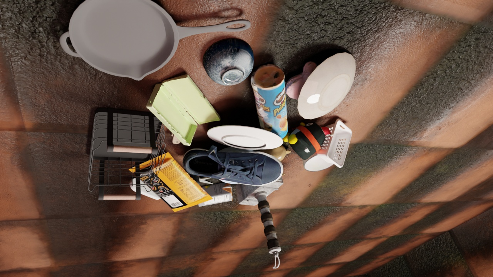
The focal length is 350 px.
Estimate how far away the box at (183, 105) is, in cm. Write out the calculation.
Edges: (155, 84), (195, 131)
True span ≈ 15.0 cm
Span in the image = √((195 − 155)² + (131 − 84)²) = 62 px
Depth = focal length × true span / span in the image = 350 × 15.0 / 62 = 84.7 cm
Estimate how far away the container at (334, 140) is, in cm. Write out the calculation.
Edges: (342, 121), (328, 162)
True span ≈ 13.1 cm
Span in the image = √((342 − 328)² + (162 − 121)²) = 43 px
Depth = focal length × true span / span in the image = 350 × 13.1 / 43 = 106.6 cm
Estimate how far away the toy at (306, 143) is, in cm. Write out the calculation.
Edges: (299, 156), (328, 127)
True span ≈ 12.1 cm
Span in the image = √((328 − 299)² + (156 − 127)²) = 41 px
Depth = focal length × true span / span in the image = 350 × 12.1 / 41 = 103.3 cm
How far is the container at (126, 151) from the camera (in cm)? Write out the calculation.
Edges: (124, 109), (124, 199)
True span ≈ 22.8 cm
Span in the image = 199 − 109 = 90 px
Depth = focal length × true span / span in the image = 350 × 22.8 / 90 = 88.7 cm
